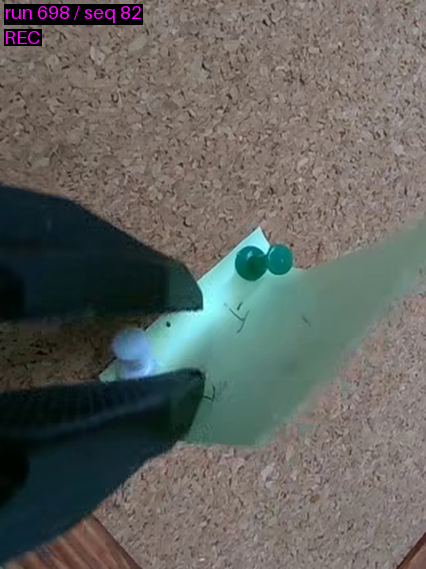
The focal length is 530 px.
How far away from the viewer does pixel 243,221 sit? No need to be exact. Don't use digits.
one hundred twenty-five millimetres
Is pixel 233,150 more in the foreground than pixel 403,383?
yep
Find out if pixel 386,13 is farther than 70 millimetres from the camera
yep
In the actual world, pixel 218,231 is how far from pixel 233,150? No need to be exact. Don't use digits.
nineteen millimetres
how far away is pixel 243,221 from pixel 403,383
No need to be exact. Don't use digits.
seventy-five millimetres
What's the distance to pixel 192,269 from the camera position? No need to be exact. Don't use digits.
one hundred twenty-one millimetres
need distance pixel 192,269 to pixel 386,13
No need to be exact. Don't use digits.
eighty-eight millimetres
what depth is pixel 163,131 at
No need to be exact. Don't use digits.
one hundred fourteen millimetres
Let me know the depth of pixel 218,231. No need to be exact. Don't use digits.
one hundred twenty-three millimetres
